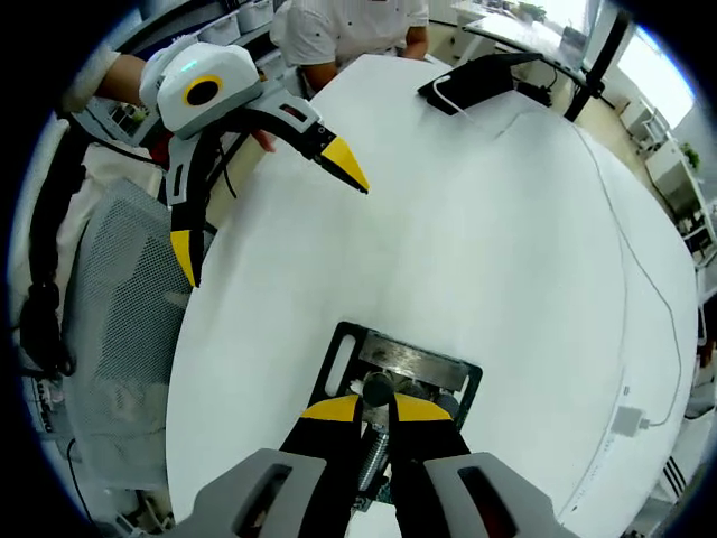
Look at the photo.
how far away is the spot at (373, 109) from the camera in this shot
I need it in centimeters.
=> about 27.0 centimeters
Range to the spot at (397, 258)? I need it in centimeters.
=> about 21.8 centimeters
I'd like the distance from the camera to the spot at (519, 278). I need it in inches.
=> about 8.2 inches
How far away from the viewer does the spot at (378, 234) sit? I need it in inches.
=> about 8.8 inches
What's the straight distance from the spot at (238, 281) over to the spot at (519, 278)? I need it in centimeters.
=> about 28.9 centimeters
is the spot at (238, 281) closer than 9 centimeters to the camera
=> no
